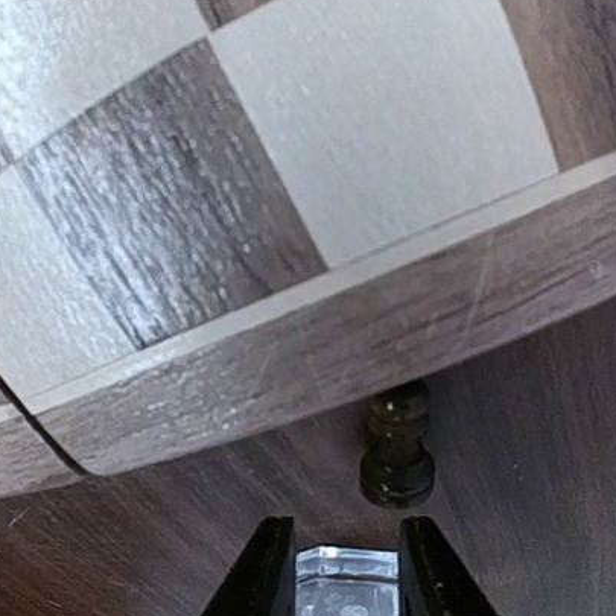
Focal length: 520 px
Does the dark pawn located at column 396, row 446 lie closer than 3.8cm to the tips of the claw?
Yes

